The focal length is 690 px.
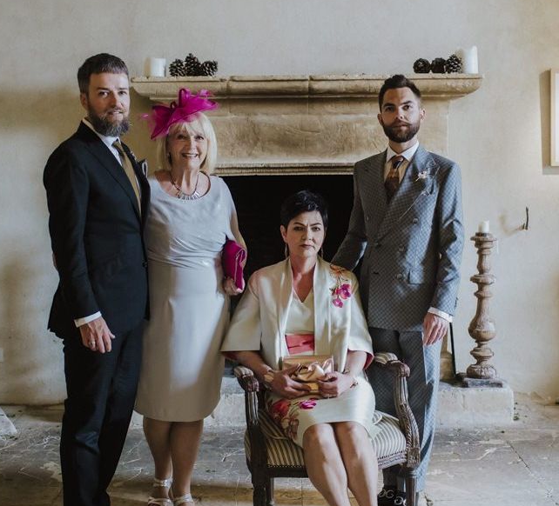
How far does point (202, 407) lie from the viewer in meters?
2.44

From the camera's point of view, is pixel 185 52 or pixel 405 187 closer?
pixel 405 187

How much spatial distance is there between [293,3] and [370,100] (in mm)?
649

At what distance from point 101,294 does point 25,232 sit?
68.1 inches

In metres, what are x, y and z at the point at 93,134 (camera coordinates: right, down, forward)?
(-0.61, -0.39, 2.25)

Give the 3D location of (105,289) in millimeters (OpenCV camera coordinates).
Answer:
(-559, 119, 2220)

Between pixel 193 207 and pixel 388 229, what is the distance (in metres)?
0.68

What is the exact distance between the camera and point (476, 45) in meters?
3.59

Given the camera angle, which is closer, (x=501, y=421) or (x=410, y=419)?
(x=410, y=419)

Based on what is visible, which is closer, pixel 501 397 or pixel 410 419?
pixel 410 419

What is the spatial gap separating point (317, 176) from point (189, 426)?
191 centimetres

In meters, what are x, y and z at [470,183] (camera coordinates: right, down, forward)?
(1.02, -0.37, 3.67)

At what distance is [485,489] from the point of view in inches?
107

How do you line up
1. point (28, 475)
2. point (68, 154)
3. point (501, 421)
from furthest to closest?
point (501, 421) > point (28, 475) > point (68, 154)

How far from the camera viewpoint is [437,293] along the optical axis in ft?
7.70

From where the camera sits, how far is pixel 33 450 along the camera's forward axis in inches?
125

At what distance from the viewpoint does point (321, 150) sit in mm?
3571

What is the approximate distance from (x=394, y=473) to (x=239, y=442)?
99 cm

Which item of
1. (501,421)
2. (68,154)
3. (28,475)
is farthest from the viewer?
(501,421)

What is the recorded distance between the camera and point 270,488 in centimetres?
236

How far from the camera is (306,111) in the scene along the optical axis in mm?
3564

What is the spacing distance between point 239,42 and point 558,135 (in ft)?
5.69

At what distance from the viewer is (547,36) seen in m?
3.59
